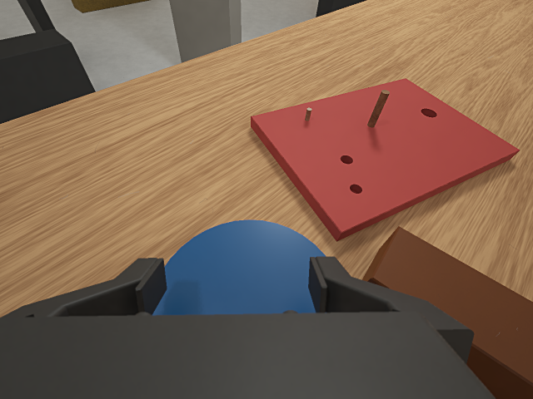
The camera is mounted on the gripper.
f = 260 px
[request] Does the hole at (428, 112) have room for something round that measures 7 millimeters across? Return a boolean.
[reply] True
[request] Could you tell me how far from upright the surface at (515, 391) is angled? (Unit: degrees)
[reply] 0 degrees
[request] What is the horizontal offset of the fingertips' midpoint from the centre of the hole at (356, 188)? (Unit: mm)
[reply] 101 millimeters
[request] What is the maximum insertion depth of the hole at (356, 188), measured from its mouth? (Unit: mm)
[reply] 7 millimeters
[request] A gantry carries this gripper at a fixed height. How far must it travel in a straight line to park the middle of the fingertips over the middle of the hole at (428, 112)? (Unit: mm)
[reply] 233 millimeters
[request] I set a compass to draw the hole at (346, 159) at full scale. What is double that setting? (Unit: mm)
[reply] 10 millimeters
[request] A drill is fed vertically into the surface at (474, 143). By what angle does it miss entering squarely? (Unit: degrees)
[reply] 0 degrees
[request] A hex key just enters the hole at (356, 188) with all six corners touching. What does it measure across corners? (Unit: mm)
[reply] 8 millimeters
